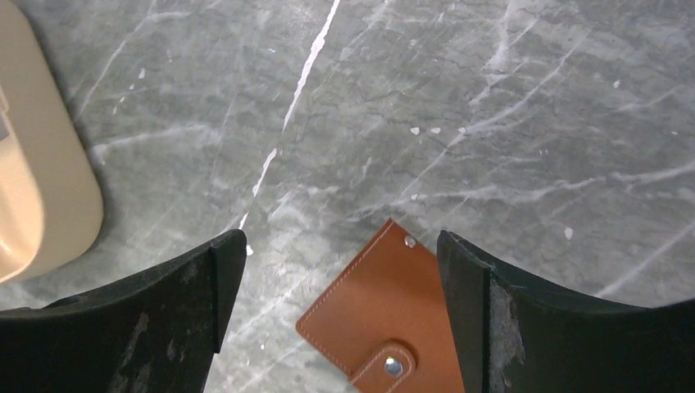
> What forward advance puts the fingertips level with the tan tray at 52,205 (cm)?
Approximately 3.8 cm.
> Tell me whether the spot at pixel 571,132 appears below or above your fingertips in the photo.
The spot at pixel 571,132 appears above the fingertips in the photo.
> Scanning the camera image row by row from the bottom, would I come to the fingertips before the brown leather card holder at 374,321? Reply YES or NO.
NO.
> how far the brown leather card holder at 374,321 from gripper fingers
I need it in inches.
That's about 2.6 in.
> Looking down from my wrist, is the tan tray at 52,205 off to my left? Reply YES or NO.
YES.
